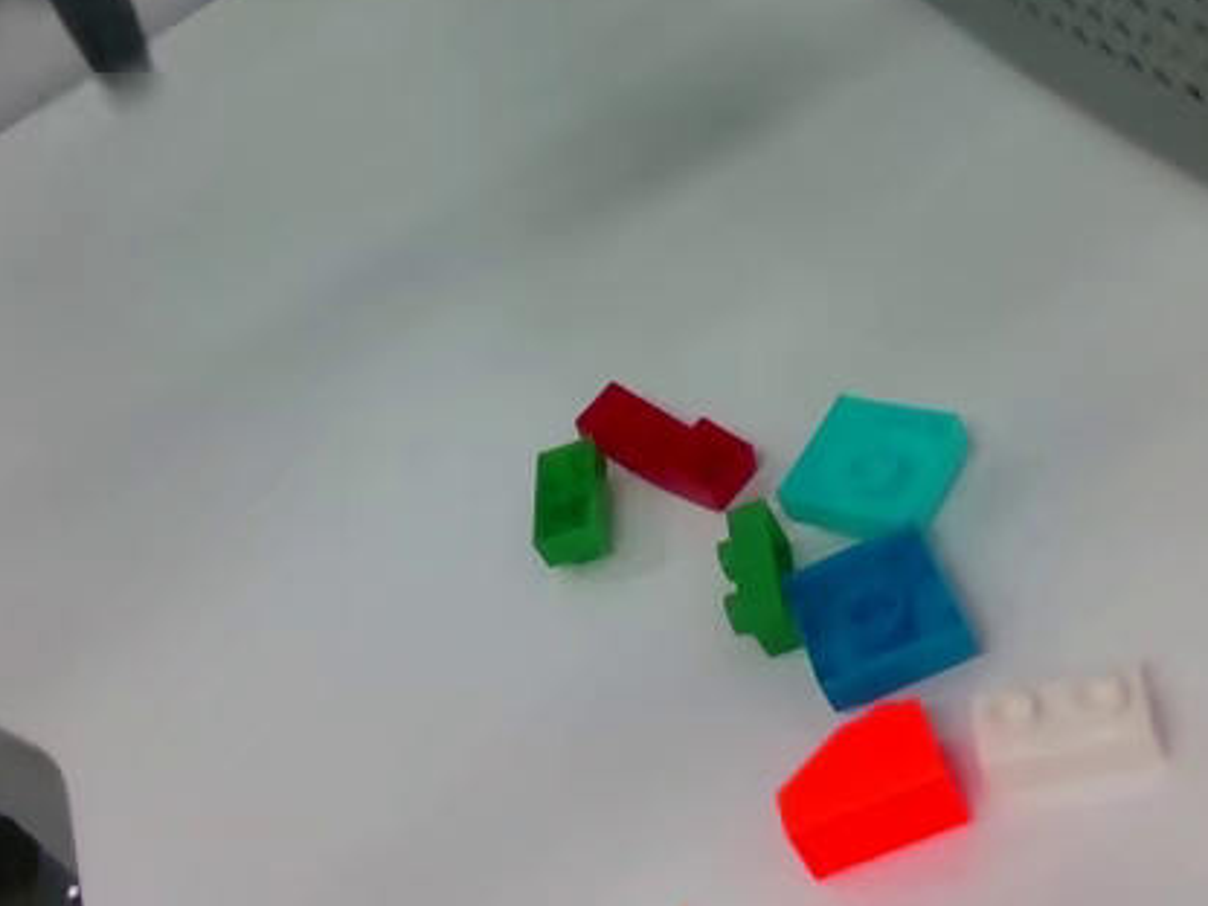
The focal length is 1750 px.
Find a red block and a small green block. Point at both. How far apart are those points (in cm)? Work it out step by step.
Red block: at (872, 794), depth ≈ 32.4 cm
Small green block: at (570, 474), depth ≈ 43.7 cm
Difference in the image plane ≈ 6.7 cm
Depth difference = 43.7 - 32.4 = 11.3 cm
Straight-line distance = √(difference in the image plane² + depth difference²) = √(6.7² + 11.3²) = 13.1 cm
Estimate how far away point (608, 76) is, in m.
0.60
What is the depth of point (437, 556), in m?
0.46
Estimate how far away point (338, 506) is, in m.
0.49
